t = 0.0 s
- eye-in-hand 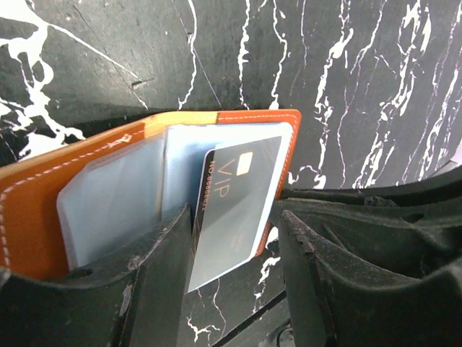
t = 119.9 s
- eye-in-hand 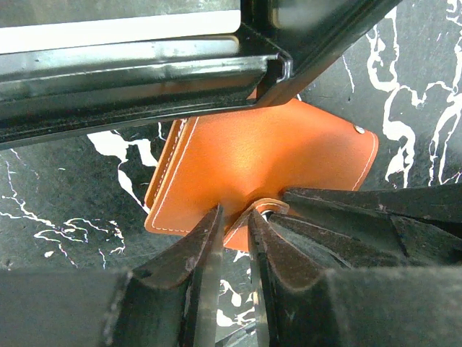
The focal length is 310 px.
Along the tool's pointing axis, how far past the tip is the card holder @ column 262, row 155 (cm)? 1.5
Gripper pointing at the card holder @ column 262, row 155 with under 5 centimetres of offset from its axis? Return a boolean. True
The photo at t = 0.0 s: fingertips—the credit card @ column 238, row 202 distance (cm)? 1.2
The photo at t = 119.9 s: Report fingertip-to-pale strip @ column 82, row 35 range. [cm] 9.5
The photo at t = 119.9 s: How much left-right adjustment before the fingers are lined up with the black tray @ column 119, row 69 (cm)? 2.7 to the left
